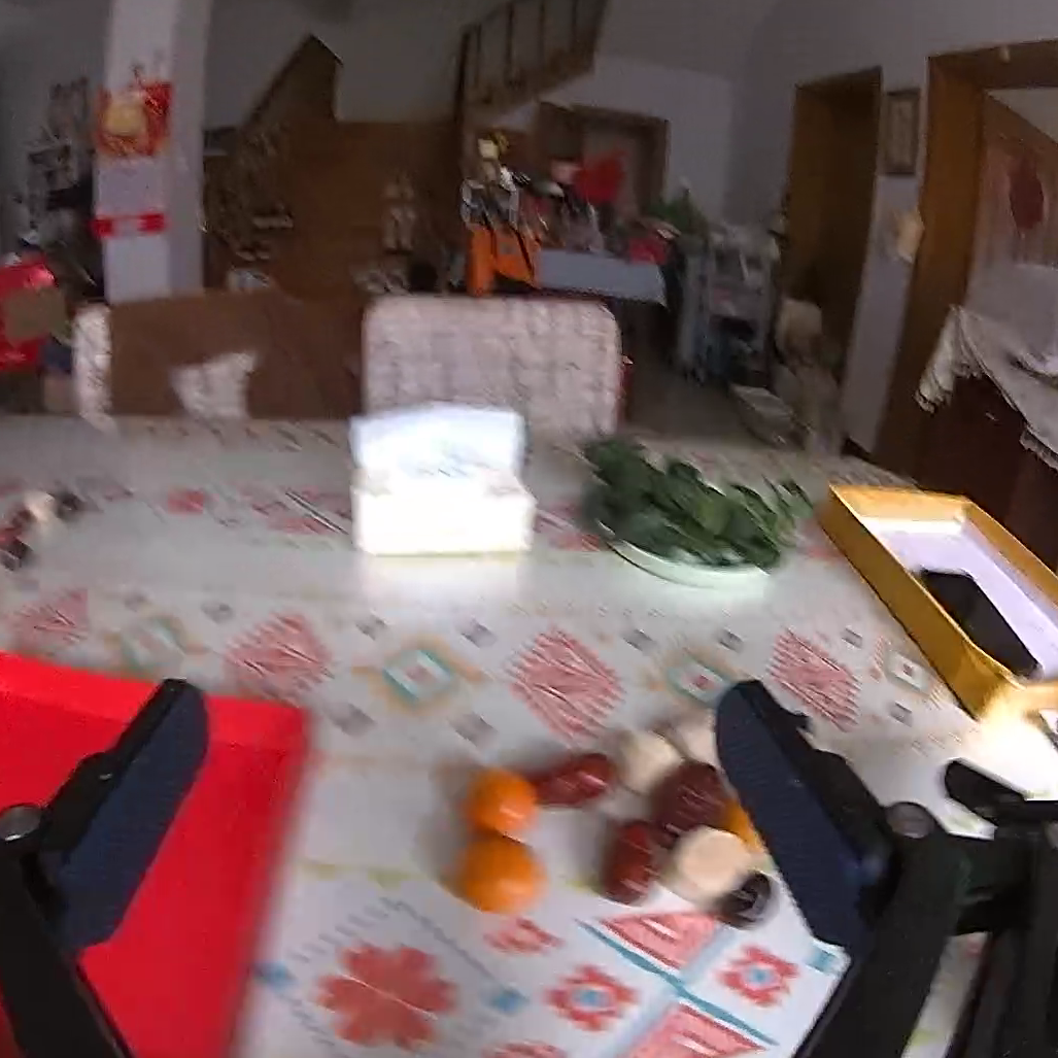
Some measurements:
**Question:** Suppose a life-size photo of the orange seen at (498, 876) is scaled to the real-world size of the tissue box seen at (417, 513). Does it get reduced?
**Answer:** no

**Question:** If a gripper carried one of them right in front of its camera, which would leave more of the scene visible, the orange seen at (498, 876) or the tissue box seen at (417, 513)?
**Answer:** the orange

